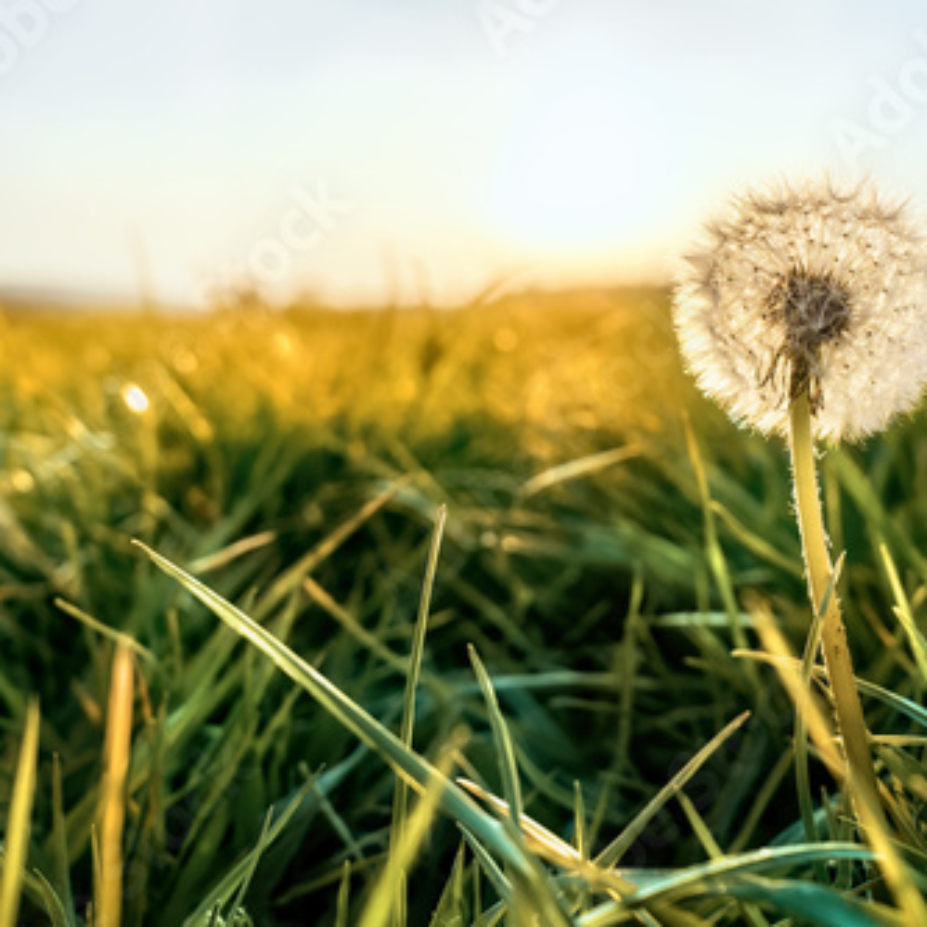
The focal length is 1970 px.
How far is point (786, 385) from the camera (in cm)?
30.9
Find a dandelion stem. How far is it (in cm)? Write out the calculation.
Position in the image: (830, 613)
Opposite edges: (791, 407), (864, 814)
Apparent size = √((864 - 791)² + (814 - 407)²) = 413 px
Real size ≈ 6.5 cm
Depth = focal length · real size / apparent size = 1970 · 6.5 / 413 = 31.0 cm
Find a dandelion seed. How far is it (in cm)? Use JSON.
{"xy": [817, 310], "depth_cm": 31.1}
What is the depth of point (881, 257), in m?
0.32
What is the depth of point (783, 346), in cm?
31.0
